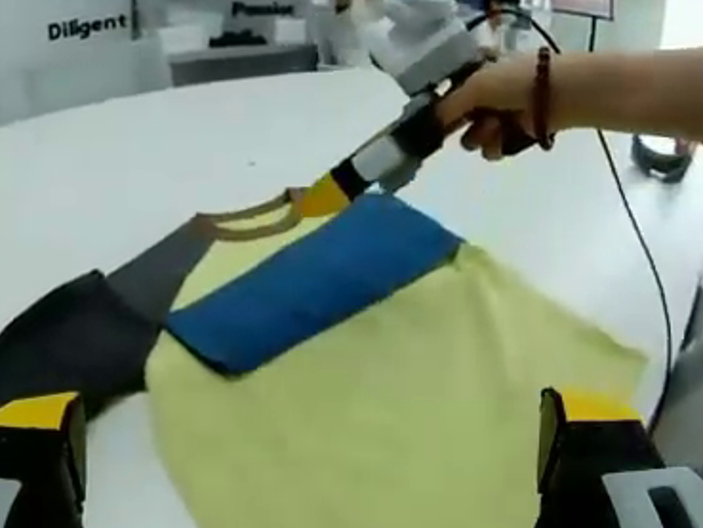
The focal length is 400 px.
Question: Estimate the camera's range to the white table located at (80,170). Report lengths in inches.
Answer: About 20.3 inches

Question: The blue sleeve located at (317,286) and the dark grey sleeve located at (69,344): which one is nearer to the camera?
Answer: The dark grey sleeve

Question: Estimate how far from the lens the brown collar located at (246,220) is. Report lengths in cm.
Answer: About 44.0 centimetres

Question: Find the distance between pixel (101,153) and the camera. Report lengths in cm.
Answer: About 57.4 centimetres

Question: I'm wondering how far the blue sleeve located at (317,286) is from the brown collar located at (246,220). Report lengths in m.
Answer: About 0.138 metres

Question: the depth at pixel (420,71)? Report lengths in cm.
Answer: About 24.3 centimetres

